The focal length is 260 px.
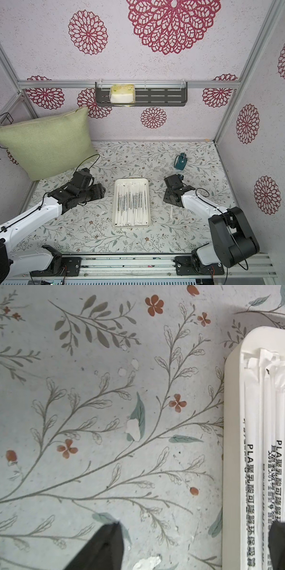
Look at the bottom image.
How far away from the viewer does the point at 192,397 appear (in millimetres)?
211

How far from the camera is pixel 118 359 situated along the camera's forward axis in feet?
0.664

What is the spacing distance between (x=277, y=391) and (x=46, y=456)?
18.9cm

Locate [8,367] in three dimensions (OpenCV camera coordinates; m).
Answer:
(-0.085, -0.039, 0.193)

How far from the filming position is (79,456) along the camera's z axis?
199 mm

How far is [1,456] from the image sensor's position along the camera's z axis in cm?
19.3

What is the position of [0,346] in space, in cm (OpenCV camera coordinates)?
(-9.0, -5.2, 19.2)

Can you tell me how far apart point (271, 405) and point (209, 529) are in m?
0.112

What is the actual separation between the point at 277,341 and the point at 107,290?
142 millimetres

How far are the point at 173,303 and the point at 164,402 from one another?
3.15 inches

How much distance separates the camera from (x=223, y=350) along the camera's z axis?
0.215 meters

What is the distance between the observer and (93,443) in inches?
7.89

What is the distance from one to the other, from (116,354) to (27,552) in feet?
0.440

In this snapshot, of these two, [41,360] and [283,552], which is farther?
[41,360]

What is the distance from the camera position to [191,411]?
0.211m

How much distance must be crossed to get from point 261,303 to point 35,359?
0.199 meters

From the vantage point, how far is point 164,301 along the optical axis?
20.7 centimetres

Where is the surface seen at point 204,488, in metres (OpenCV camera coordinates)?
(0.051, 0.047, 0.212)

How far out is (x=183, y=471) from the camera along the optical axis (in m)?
0.210

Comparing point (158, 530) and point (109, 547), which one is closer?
point (109, 547)
